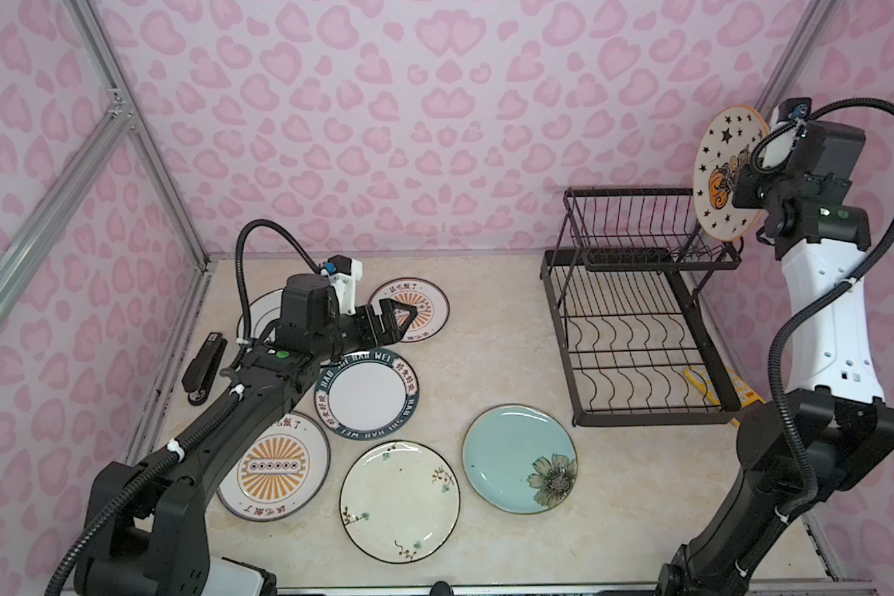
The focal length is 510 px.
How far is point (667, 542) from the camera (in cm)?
82.4
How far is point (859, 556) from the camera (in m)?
0.805
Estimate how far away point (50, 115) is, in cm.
78.3
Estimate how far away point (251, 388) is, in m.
0.570
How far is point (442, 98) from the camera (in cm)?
98.2
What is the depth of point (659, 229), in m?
1.226
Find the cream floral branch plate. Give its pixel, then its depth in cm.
(400, 502), 85.5 cm
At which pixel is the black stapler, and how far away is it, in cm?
(214, 346), 103.8 cm
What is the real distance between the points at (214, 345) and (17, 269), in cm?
40.8
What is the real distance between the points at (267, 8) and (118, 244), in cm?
50.9
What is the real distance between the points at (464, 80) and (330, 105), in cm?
25.9
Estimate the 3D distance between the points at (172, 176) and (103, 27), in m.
0.304
